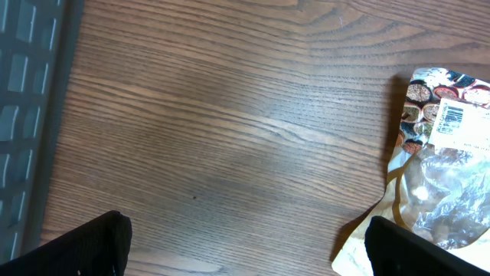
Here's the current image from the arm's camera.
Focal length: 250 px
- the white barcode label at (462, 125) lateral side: right
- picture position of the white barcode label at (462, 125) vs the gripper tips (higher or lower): higher
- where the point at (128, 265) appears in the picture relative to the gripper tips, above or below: below
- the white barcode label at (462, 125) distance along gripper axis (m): 0.121
